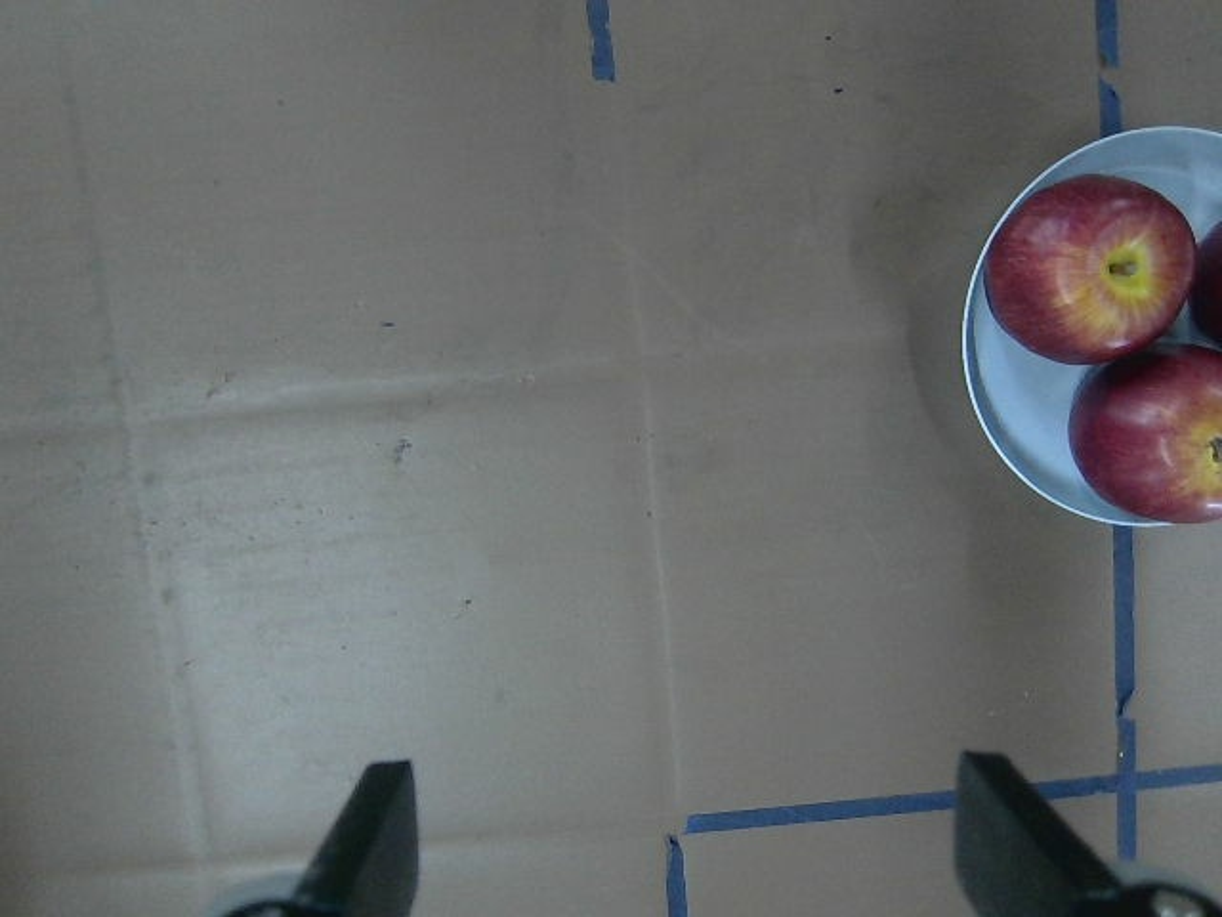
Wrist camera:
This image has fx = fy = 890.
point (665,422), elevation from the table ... 0.0 cm.
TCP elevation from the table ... 27.8 cm.
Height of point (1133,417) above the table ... 5.8 cm.
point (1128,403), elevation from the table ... 5.5 cm.
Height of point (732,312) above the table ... 0.0 cm.
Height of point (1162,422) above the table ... 6.6 cm.
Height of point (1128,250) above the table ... 7.2 cm.
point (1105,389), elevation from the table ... 4.0 cm.
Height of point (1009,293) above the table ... 4.9 cm.
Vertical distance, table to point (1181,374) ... 6.0 cm.
